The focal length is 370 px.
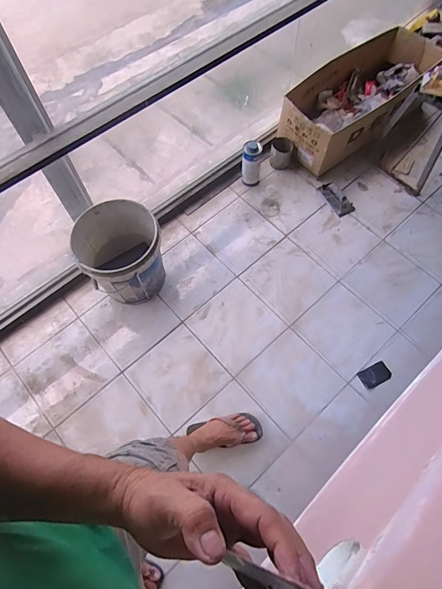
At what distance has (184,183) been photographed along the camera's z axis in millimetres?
1740

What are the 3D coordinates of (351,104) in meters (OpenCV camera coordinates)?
(0.656, -0.958, 1.852)

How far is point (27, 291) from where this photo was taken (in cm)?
154.9

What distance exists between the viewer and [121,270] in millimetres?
1221

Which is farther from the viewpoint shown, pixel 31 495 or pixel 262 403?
pixel 262 403

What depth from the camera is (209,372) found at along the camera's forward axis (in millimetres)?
1401

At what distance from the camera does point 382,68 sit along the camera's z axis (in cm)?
189.0

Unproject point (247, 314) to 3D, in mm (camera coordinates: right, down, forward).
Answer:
(106, 80, 1489)

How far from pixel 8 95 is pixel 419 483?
1247mm

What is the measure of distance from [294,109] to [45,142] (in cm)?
108.2

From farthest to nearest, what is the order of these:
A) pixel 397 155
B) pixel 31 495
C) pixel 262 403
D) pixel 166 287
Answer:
pixel 397 155
pixel 166 287
pixel 262 403
pixel 31 495

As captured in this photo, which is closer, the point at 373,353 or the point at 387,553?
the point at 387,553

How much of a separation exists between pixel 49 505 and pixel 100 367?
115.2 cm

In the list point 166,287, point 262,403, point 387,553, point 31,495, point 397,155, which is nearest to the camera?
point 31,495

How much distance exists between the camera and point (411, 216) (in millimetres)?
1714

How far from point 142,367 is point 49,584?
1.108m

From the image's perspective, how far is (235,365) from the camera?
4.631 feet

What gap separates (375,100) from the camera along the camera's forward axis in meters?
1.796

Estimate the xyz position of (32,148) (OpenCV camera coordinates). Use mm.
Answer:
(-548, -425, 1066)

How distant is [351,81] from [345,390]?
1502 millimetres

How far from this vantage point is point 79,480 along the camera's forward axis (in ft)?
1.029

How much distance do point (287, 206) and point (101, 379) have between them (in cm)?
110.6
